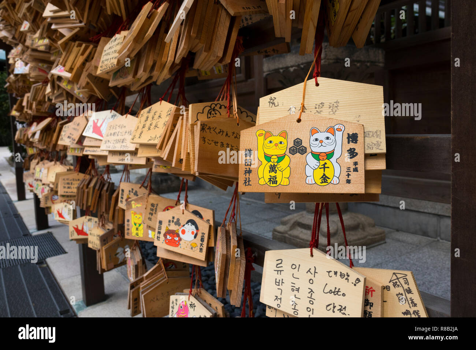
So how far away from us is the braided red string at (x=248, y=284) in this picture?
28.4 inches

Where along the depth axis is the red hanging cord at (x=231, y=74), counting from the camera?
26.0 inches

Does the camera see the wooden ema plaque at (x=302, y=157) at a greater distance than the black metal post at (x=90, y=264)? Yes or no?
no

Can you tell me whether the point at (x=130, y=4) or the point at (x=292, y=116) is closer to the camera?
the point at (x=292, y=116)

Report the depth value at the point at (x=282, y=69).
65.5 inches

